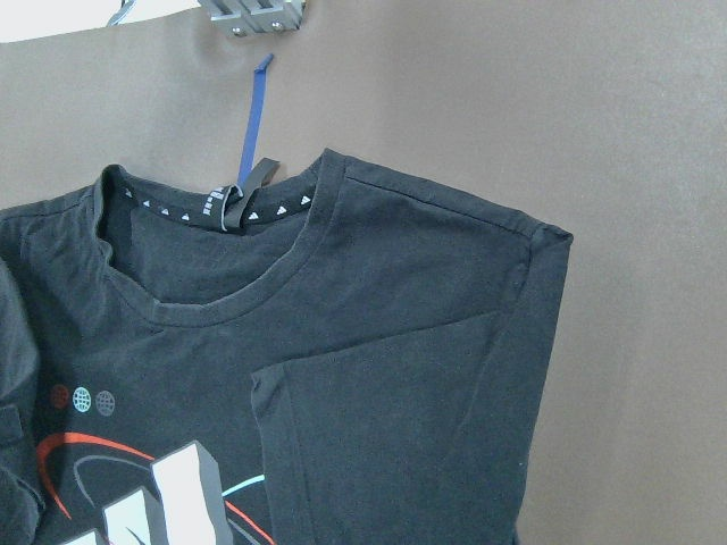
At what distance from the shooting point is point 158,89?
41.9 centimetres

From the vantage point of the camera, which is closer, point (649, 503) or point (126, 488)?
point (649, 503)

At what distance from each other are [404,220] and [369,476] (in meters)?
0.15

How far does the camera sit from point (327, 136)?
0.35 meters

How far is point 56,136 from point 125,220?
0.417 ft

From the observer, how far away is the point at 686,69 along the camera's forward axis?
27.9 centimetres

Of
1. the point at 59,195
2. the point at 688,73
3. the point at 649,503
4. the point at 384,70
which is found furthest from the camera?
the point at 59,195

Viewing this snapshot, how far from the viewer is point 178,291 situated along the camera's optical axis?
36.7 cm

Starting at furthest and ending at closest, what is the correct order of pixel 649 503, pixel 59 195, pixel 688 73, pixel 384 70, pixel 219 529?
pixel 59 195, pixel 384 70, pixel 219 529, pixel 688 73, pixel 649 503

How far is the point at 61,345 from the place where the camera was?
0.39 meters

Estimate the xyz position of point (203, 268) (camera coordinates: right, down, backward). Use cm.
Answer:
(-11.1, -0.2, -36.1)

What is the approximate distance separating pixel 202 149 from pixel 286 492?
0.25 meters

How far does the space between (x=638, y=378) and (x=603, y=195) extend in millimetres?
97

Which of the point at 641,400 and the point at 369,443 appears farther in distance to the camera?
the point at 369,443

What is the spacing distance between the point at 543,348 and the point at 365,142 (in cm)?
17.1

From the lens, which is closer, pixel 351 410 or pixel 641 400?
pixel 641 400

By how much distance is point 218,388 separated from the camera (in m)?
0.34

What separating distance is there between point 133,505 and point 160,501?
23 millimetres

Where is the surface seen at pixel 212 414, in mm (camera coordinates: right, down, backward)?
(-98, 93, -338)

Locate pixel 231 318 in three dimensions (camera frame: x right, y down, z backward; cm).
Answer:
(-8.8, 3.1, -34.5)

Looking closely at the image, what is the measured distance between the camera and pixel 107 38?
1.482 feet

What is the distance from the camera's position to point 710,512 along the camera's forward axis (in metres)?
0.24

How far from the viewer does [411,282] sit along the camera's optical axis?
1.016 feet
